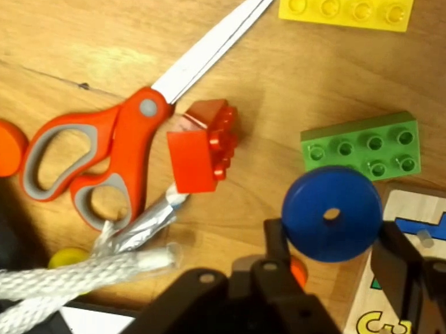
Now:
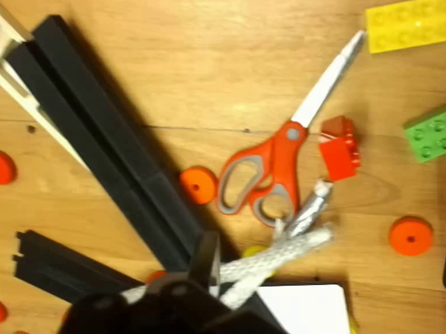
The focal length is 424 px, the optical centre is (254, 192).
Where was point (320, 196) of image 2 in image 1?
[170, 203]
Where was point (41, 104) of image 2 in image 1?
out of view
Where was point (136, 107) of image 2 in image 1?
out of view
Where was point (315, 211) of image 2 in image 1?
[158, 223]
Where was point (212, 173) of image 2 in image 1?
[22, 134]
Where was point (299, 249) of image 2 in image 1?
[123, 272]
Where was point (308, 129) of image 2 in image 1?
[174, 106]
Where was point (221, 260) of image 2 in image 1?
[16, 263]
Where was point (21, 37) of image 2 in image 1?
out of view
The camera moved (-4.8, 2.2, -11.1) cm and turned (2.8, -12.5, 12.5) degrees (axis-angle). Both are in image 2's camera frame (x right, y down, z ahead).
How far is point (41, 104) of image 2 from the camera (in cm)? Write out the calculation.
Same point in image 1: out of view, so can't triangulate
Depth by eye ≈ 38.4 cm
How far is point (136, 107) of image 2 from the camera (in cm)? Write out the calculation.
Same point in image 1: out of view, so can't triangulate
Depth by eye ≈ 39.9 cm
